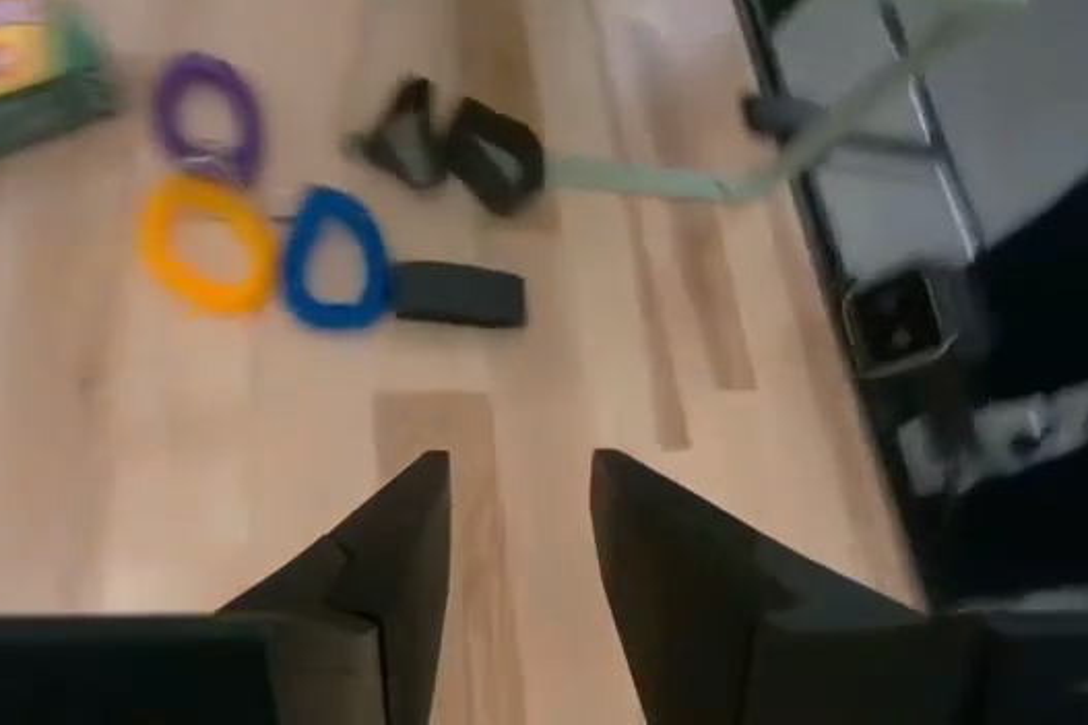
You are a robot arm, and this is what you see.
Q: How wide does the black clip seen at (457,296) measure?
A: approximately 2.4 centimeters
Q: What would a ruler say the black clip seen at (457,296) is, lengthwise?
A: approximately 5.4 centimeters
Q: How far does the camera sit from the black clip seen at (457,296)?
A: approximately 26.1 centimeters
